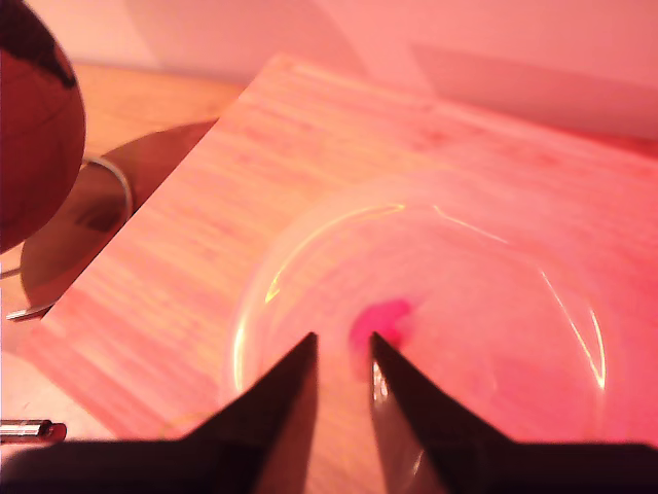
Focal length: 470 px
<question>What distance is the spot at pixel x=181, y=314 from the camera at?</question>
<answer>27.5 cm from the camera.</answer>
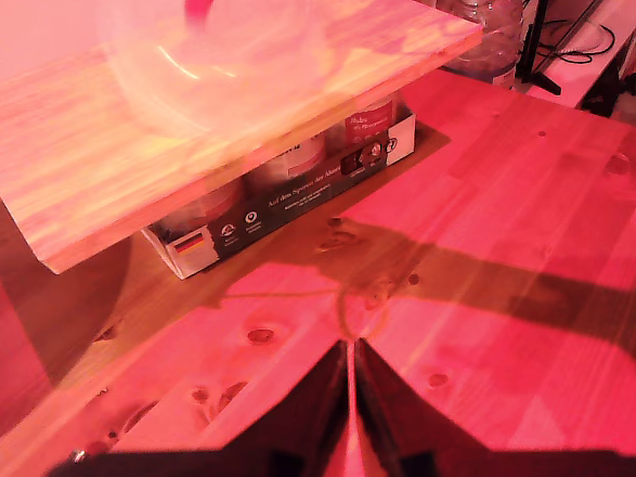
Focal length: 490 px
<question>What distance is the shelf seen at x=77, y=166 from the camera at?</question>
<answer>39.9 cm from the camera.</answer>
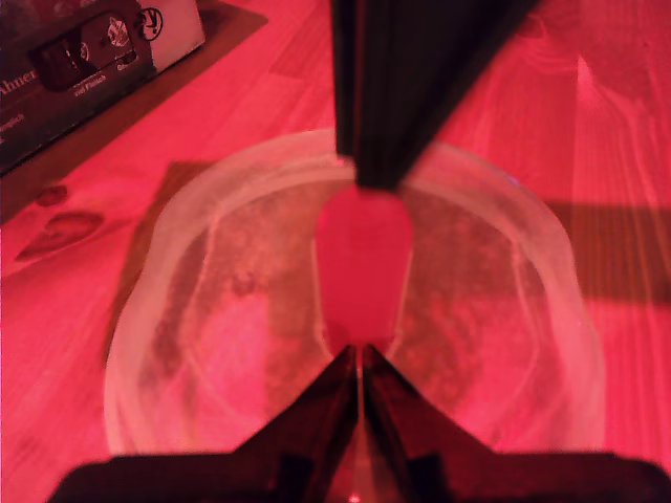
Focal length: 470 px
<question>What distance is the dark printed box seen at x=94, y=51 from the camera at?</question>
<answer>25.6 cm from the camera.</answer>
